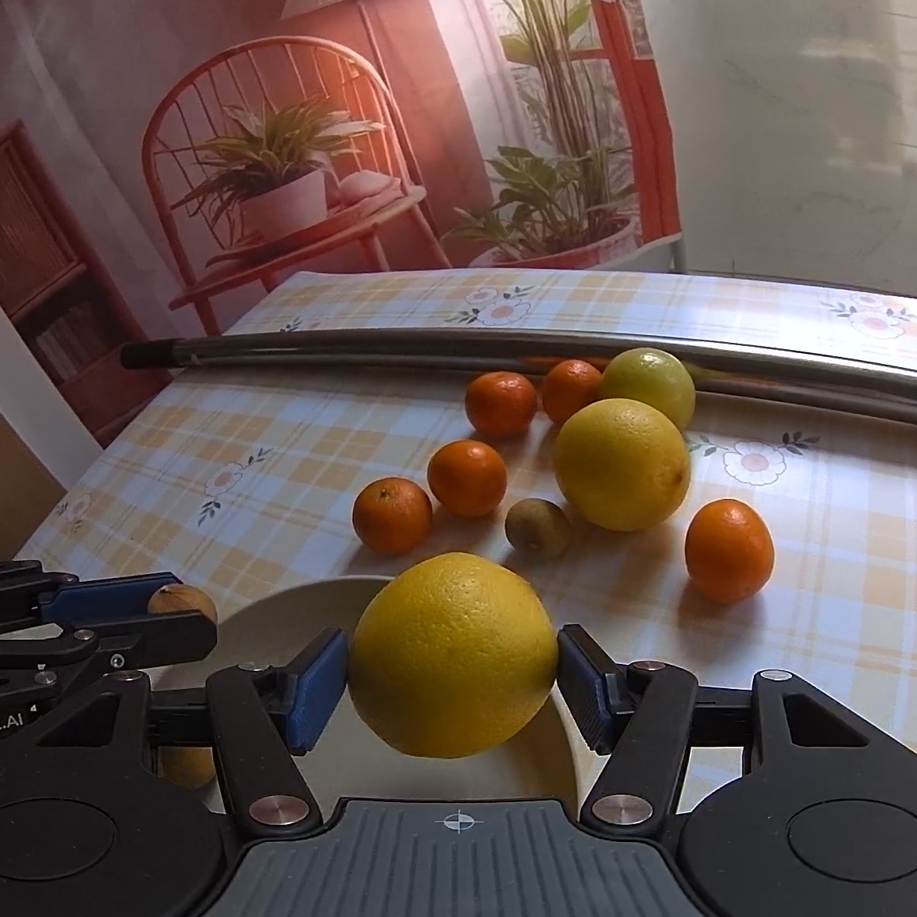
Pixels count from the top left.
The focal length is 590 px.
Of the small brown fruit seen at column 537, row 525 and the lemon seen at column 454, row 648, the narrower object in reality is the small brown fruit.
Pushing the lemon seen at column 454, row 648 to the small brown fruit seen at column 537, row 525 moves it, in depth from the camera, farther
